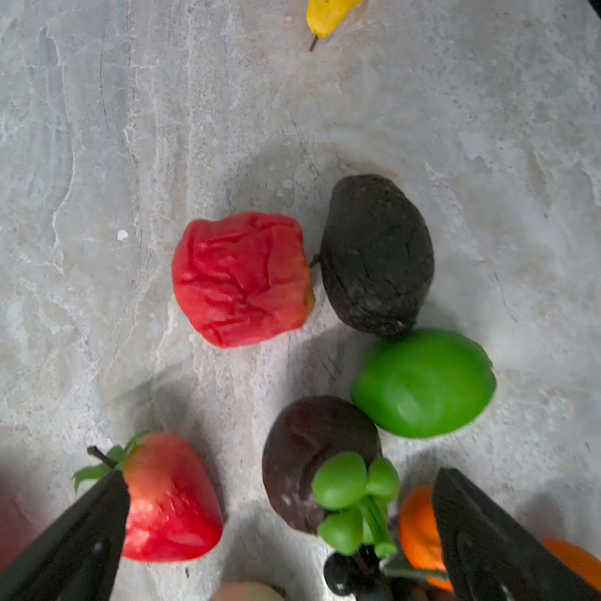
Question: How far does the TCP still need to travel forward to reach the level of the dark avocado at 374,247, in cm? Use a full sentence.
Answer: The remaining forward travel before the fingers are even with the dark avocado at 374,247 is 8.4 cm.

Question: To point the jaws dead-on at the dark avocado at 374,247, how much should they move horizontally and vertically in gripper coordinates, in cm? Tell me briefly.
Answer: Move 4.5 cm to the right and 3.7 cm up.

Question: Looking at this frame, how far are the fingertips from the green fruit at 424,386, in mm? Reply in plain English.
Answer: Straight-line range from the fingertips to the green fruit at 424,386: 87 mm.

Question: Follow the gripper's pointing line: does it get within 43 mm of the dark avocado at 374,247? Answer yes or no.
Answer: No.

